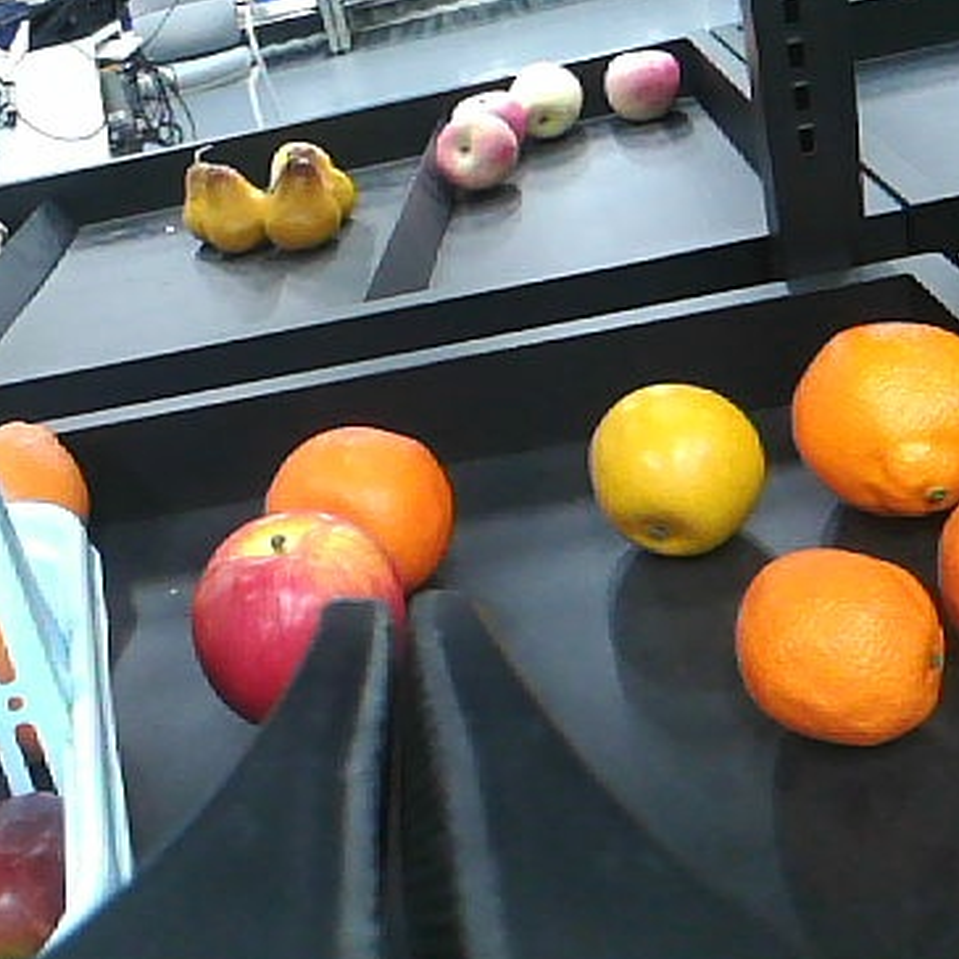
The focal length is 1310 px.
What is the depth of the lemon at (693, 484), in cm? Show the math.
True size ~ 8.5 cm
Opposite edges: (614, 405), (737, 528)
Apparent size = sqrt((737 - 614)**2 + (528 - 405)**2) = 174 px
Distance from the camera = focal length * true size / apparent size = 1310 * 8.5 / 174 = 64.0 cm
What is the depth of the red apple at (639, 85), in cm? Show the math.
True size ~ 8.0 cm
Opposite edges: (604, 85), (678, 85)
Apparent size = 678 - 604 = 74 px
Distance from the camera = focal length * true size / apparent size = 1310 * 8.0 / 74 = 141.6 cm
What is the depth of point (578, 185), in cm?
124.6
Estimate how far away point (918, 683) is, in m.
0.492
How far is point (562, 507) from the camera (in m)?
0.730
